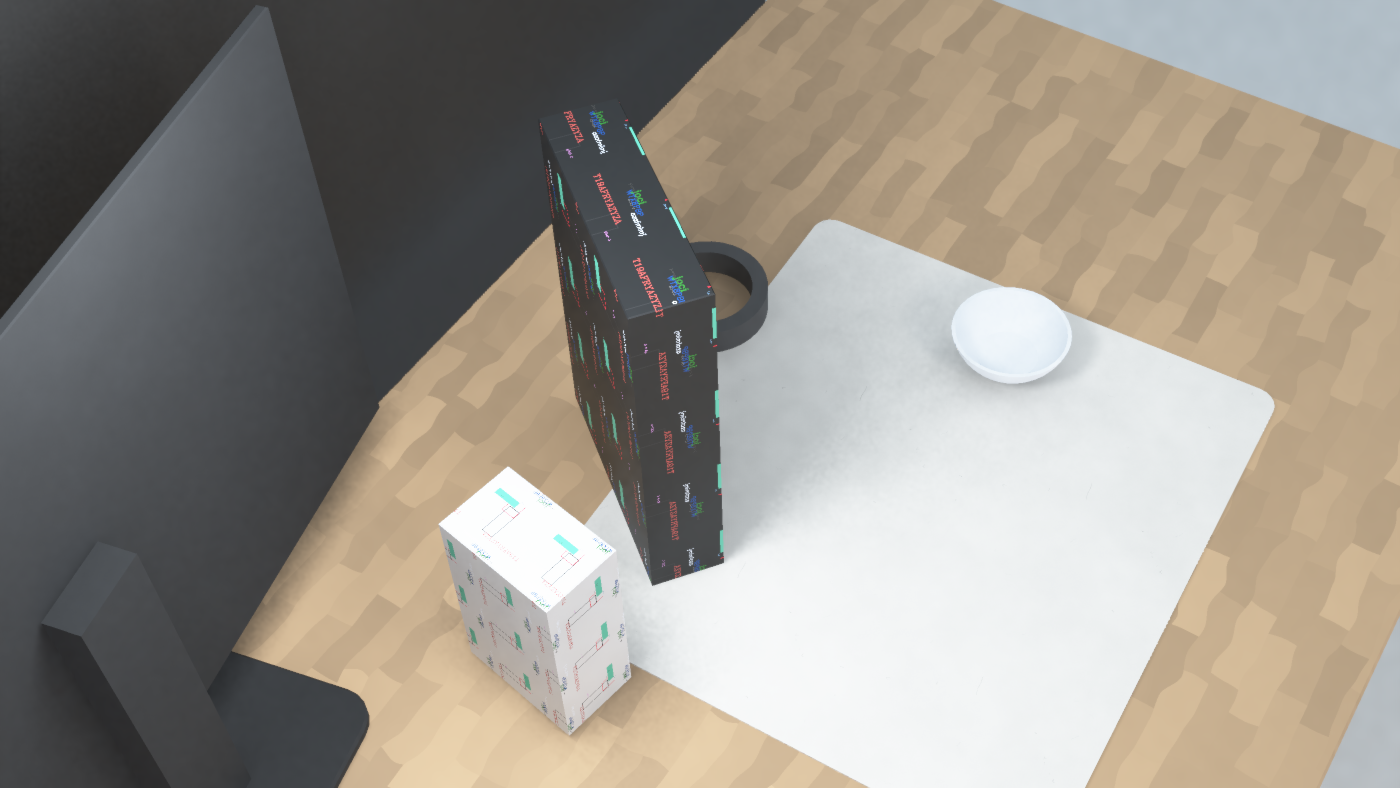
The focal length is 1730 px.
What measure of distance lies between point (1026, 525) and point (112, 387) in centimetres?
66.1

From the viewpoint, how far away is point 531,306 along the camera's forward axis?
1.421 m

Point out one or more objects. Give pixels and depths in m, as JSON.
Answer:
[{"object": "box", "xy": [538, 598], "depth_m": 1.054}]

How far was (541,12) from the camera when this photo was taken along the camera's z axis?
1474mm

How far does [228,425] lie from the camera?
3.457 feet

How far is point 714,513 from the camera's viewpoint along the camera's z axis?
3.946ft

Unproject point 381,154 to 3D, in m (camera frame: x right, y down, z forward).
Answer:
(-0.251, -0.189, 1.361)

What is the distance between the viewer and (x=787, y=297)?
1.417 meters

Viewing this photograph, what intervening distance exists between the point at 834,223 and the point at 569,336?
0.973 ft

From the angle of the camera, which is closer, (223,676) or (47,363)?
(47,363)

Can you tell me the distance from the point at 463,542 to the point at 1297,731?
0.572 metres

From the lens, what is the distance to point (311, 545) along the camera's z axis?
4.194 feet

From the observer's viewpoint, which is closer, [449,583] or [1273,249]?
[449,583]

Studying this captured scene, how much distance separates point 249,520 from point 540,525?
19.1cm

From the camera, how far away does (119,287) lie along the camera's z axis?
0.906m

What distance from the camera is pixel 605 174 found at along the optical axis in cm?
109.5

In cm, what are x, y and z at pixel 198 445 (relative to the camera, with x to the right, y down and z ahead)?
(-29.8, 3.1, 102.5)
